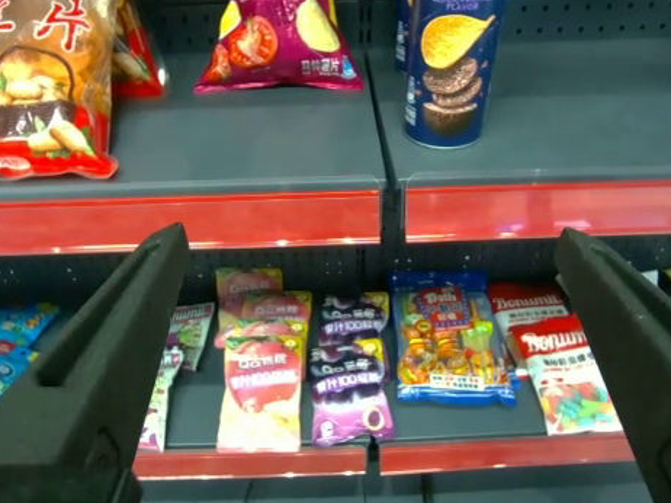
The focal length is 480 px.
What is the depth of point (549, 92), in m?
0.471
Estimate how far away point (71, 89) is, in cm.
36.8
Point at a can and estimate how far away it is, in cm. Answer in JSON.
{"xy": [458, 18], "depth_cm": 32.7}
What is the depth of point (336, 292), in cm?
80.0
